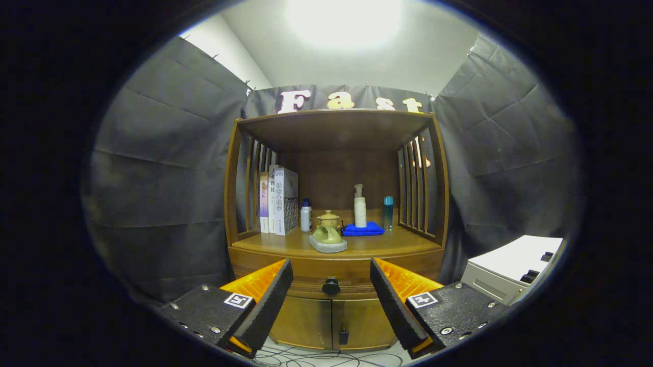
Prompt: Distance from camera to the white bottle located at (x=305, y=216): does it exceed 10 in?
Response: Yes

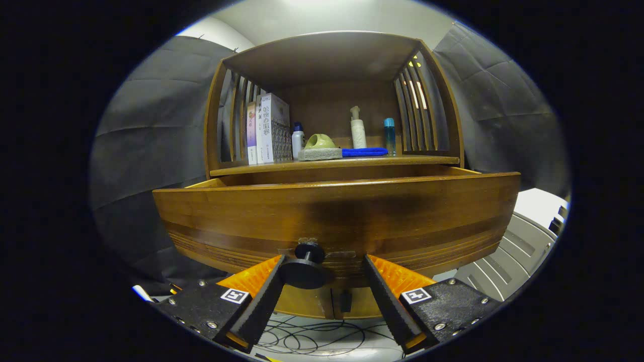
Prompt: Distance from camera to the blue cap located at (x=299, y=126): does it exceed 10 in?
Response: Yes

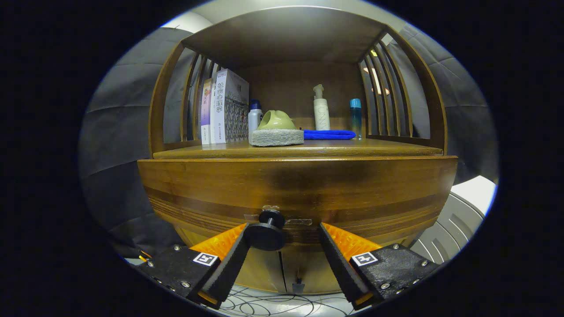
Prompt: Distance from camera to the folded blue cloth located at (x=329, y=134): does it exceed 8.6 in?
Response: Yes

